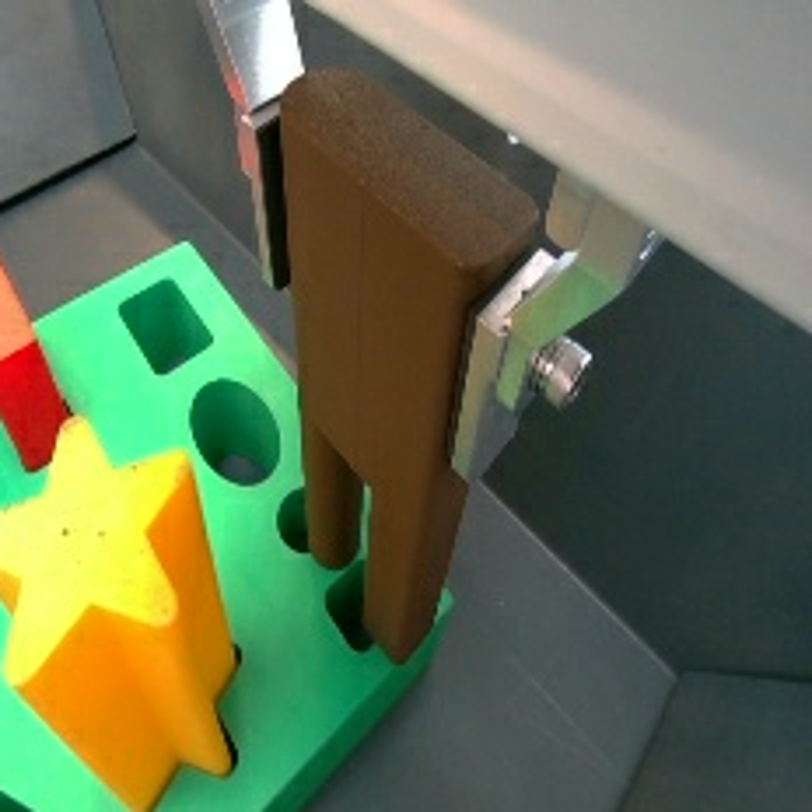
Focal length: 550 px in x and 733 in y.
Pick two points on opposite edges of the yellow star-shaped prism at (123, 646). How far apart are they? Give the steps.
Physical size ≈ 10.3 cm
Edges: (56, 453), (171, 780)
Apparent size = √((171 − 56)² + (780 − 453)²) = 347 px
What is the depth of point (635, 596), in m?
0.280
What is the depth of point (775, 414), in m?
0.217
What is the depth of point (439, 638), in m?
0.254
